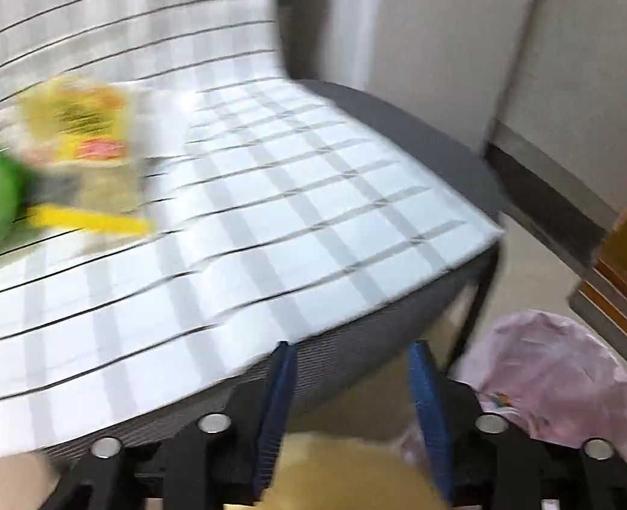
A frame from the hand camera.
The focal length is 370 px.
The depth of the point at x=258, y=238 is 22.1 centimetres.
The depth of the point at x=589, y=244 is 82.8 centimetres.
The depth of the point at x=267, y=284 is 19.6 centimetres.
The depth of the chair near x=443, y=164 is 28.3 centimetres.
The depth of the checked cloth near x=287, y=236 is 22.3 centimetres.
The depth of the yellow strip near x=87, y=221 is 20.1 centimetres.
